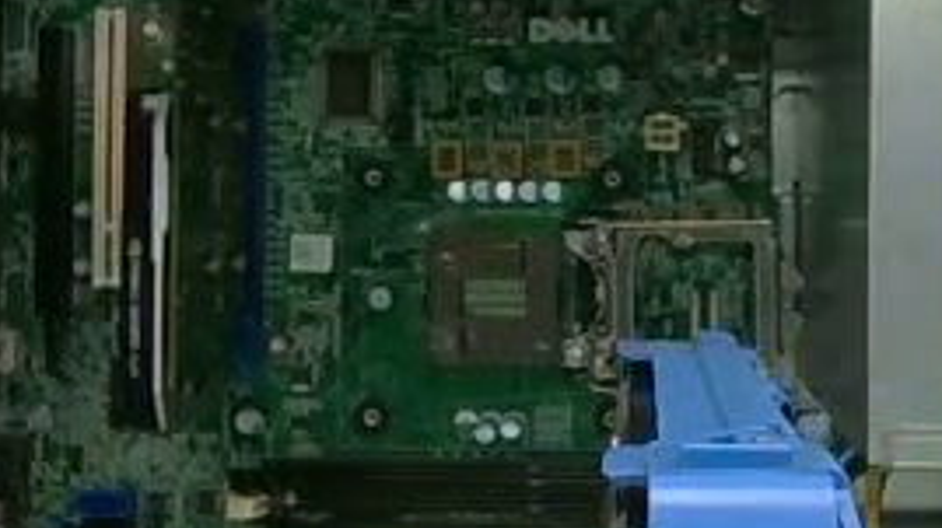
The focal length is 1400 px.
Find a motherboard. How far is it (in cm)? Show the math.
Location: (344, 222)
Opposite edges: (1, 271), (781, 281)
Apparent size = √((781 − 1)² + (281 − 271)²) = 780 px
Physical size ≈ 24.4 cm
Depth = focal length × physical size ÷ apparent size = 1400 × 24.4 ÷ 780 = 43.8 cm
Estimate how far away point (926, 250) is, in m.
0.291
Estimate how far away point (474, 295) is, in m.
0.432
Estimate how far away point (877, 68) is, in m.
0.292
